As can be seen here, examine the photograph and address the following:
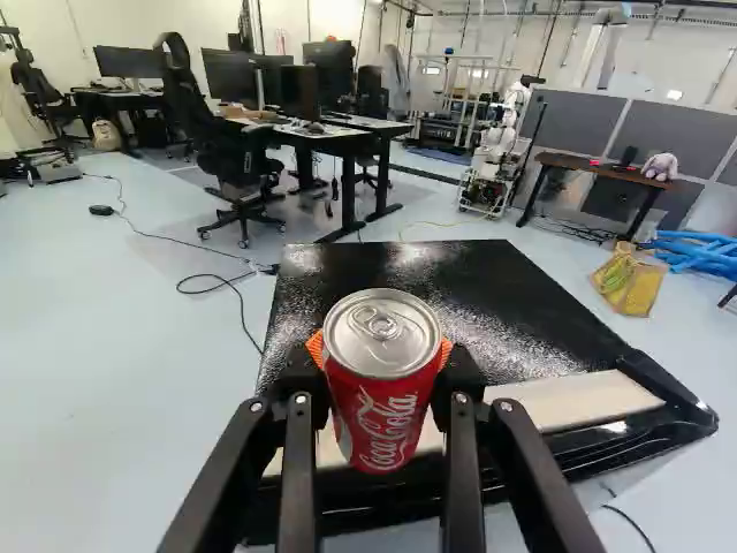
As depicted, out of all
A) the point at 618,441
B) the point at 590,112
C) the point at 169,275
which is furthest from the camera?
the point at 590,112

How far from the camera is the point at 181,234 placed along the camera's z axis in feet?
6.866

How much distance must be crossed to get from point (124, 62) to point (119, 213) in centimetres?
213.8

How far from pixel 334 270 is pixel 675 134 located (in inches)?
137.43

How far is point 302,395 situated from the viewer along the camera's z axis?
124 mm

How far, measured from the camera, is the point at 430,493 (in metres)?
0.232

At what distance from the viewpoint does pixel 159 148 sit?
4.263 meters

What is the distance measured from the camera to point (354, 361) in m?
0.121

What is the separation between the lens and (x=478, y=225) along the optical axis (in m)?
2.754

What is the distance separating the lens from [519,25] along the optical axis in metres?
5.223

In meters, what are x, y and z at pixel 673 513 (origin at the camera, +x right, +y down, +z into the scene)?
(0.998, 0.760, 0.870)

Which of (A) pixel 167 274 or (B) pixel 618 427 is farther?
(A) pixel 167 274

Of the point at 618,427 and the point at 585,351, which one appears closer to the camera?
the point at 618,427

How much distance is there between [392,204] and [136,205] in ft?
7.895

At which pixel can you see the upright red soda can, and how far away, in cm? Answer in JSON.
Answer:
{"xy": [387, 419], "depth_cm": 13.7}

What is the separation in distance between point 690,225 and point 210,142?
13.423 ft

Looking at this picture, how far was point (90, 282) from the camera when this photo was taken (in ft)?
5.132

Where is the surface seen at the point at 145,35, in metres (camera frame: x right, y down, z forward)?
(-3.339, -3.640, 3.738)
